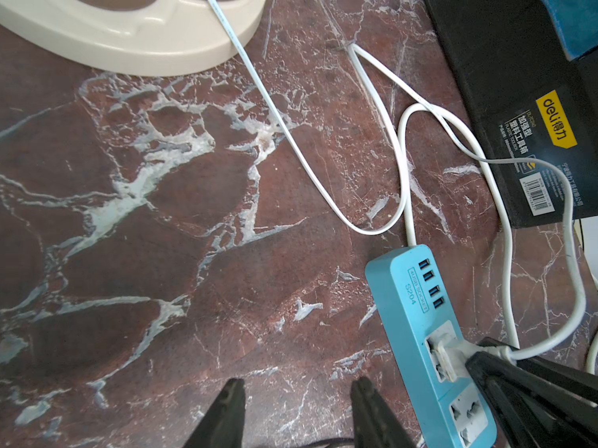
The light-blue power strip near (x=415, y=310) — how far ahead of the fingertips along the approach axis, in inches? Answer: 3.8 inches ahead.
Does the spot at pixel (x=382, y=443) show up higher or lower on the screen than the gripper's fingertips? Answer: In the image, the spot at pixel (x=382, y=443) appears lower than the gripper's fingertips.
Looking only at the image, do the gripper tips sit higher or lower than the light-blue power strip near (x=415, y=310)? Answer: The gripper tips are lower in the image.
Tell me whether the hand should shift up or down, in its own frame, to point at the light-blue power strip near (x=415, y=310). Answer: You'd move down.
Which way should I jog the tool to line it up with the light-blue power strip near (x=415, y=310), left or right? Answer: The light-blue power strip near (x=415, y=310)? right.
